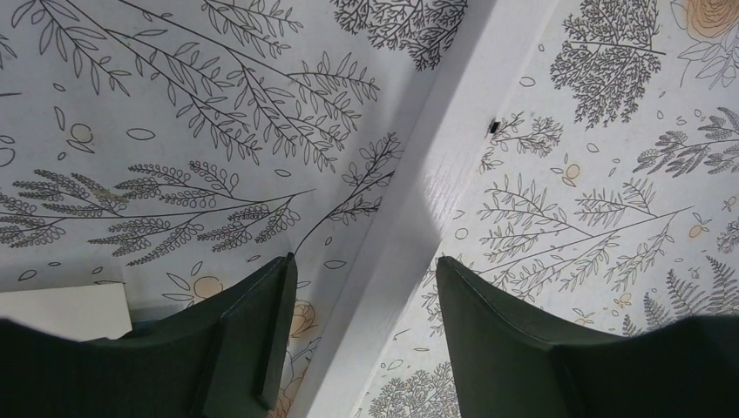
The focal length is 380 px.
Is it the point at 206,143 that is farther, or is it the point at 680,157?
the point at 680,157

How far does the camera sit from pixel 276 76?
0.127m

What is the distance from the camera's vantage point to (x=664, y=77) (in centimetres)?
17.3

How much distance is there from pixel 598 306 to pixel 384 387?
13.3 cm

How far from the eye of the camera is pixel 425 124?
0.142 m

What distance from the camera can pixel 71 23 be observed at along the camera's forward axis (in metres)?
0.107

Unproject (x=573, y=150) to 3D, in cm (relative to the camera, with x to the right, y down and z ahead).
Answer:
(9.4, -2.9, 17.3)

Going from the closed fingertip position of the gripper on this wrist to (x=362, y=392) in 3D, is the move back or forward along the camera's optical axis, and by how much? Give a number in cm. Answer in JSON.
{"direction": "forward", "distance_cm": 2.7}

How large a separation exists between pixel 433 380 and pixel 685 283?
174 millimetres

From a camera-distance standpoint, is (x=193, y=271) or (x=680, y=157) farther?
(x=680, y=157)

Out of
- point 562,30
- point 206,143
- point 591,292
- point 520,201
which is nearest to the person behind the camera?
point 206,143

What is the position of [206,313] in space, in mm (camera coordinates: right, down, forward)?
(-38, 23, 85)

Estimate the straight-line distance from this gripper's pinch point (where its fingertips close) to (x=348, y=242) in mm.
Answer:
12

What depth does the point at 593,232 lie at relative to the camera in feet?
0.638

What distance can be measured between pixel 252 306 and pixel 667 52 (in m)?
0.205

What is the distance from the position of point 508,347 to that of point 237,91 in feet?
0.365

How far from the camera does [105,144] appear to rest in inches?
4.70

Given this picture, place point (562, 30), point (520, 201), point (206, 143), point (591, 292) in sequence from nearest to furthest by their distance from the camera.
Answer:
point (206, 143), point (562, 30), point (520, 201), point (591, 292)

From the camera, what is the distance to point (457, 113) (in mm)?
134

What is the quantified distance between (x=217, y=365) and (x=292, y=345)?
9.8cm

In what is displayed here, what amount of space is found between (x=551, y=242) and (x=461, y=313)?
0.339ft

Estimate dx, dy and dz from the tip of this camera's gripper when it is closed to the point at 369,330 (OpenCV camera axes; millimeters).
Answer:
(2, 33, 16)

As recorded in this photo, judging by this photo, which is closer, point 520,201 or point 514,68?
point 514,68

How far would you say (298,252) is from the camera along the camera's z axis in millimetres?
151

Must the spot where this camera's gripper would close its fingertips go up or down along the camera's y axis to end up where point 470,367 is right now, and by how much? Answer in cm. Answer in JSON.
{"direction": "down", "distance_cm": 2.3}

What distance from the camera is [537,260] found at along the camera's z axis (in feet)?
0.623

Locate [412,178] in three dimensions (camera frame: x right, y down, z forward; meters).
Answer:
(0.016, -0.013, 0.143)
